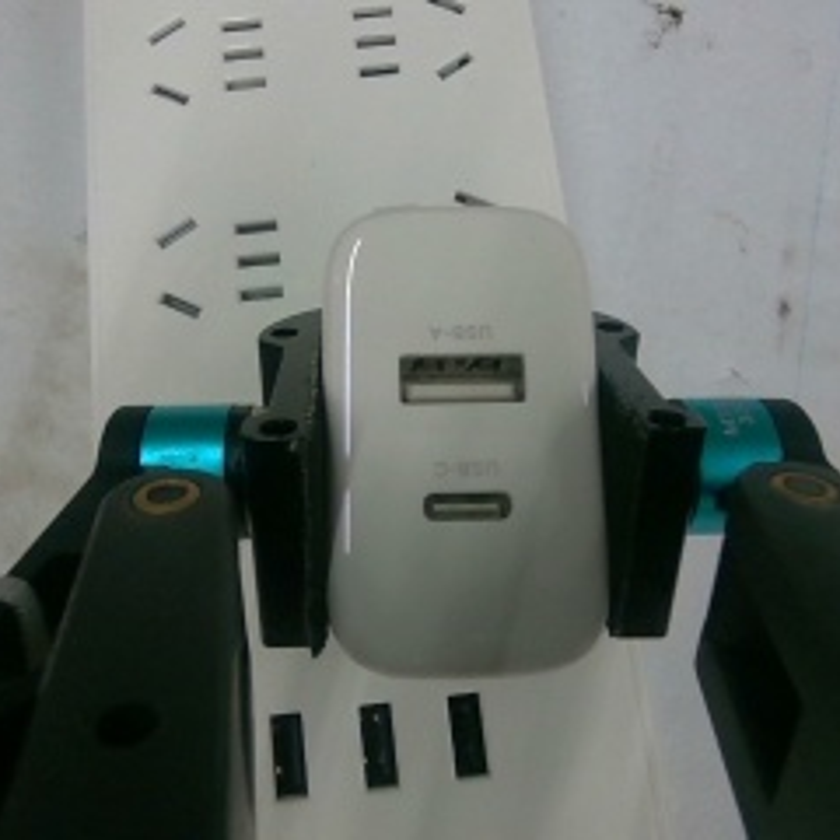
Prompt: What does the adapter measure lengthwise?
1. 7.8 in 2. 14.4 in 3. 2.3 in 4. 4.2 in
Response: 3

